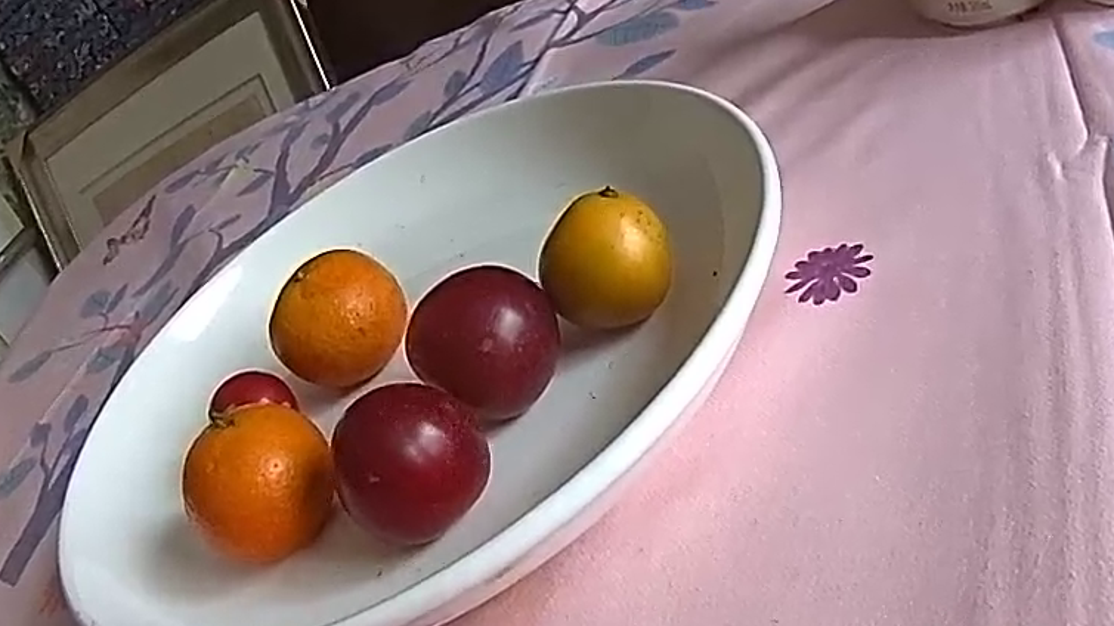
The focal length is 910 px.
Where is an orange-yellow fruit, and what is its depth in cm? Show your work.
Pixel: (334, 329)
Opposite edges: (305, 378), (373, 259)
Apparent size = √((373 − 305)² + (378 − 259)²) = 137 px
Real size ≈ 4.4 cm
Distance = focal length × real size ÷ apparent size = 910 × 4.4 ÷ 137 = 29.2 cm
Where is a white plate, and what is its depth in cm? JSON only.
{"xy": [475, 189], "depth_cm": 35.8}
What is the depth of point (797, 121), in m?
0.32
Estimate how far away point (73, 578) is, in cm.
23.4
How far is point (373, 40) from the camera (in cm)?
116.0
